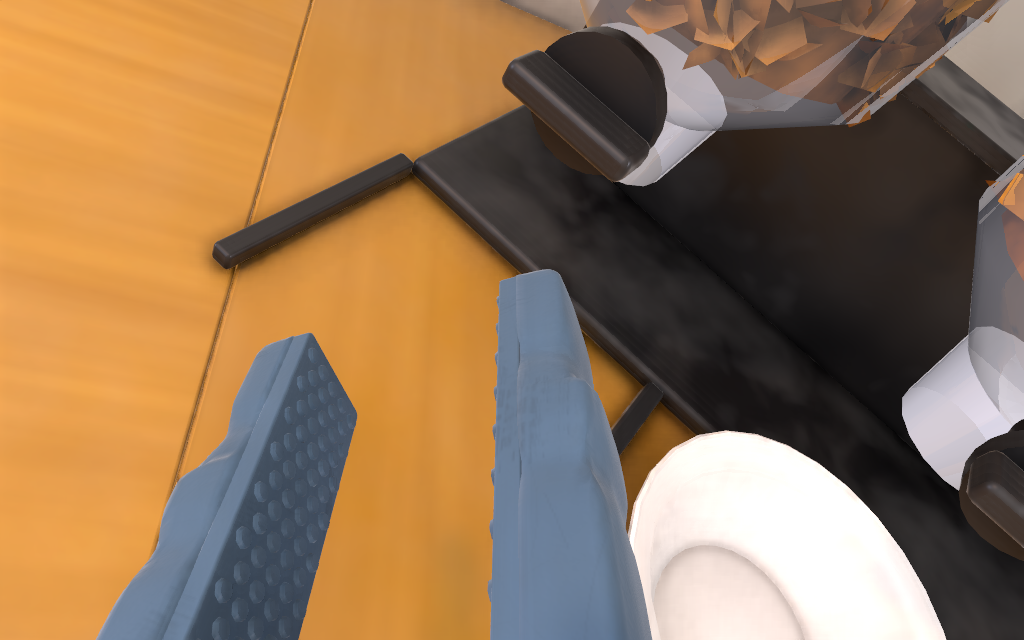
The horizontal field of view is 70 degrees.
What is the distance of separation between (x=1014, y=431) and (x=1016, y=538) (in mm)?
31

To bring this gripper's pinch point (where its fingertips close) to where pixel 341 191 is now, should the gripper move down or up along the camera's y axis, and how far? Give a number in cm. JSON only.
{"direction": "up", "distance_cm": 6.2}

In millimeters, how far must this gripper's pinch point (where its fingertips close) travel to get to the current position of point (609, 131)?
97

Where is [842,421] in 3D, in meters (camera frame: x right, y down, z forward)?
(0.184, 0.057, 0.405)

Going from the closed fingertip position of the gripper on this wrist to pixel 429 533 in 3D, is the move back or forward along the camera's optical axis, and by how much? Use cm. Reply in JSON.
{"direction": "forward", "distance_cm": 13.8}

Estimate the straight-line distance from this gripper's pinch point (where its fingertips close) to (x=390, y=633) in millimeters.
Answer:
159

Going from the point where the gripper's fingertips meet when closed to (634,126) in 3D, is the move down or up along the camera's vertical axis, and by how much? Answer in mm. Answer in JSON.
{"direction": "up", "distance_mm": 60}

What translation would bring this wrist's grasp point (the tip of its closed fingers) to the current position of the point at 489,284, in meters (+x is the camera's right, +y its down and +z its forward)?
(-0.011, -0.019, 0.228)

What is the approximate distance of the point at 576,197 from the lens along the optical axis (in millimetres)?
419

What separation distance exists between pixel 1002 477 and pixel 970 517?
3.1 cm

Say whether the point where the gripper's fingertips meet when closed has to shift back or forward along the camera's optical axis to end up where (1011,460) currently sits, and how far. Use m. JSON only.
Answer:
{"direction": "forward", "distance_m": 0.067}

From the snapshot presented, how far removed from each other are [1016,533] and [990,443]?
0.03m

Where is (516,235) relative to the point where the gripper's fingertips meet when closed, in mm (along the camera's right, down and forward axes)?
(2, -45, 240)

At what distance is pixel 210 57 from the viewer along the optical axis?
372 mm

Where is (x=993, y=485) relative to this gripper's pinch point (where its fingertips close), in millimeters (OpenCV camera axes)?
(128, 43, 57)

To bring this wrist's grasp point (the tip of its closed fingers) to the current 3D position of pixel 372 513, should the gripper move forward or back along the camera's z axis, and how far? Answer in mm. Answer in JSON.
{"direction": "forward", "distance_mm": 133}

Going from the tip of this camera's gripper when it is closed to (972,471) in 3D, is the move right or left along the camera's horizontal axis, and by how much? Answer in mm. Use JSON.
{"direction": "right", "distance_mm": 129}

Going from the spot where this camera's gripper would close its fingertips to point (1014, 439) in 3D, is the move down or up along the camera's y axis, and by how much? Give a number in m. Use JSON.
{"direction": "down", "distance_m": 0.032}

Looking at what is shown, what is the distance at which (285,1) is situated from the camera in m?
0.43

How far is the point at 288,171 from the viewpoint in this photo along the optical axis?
0.35 metres
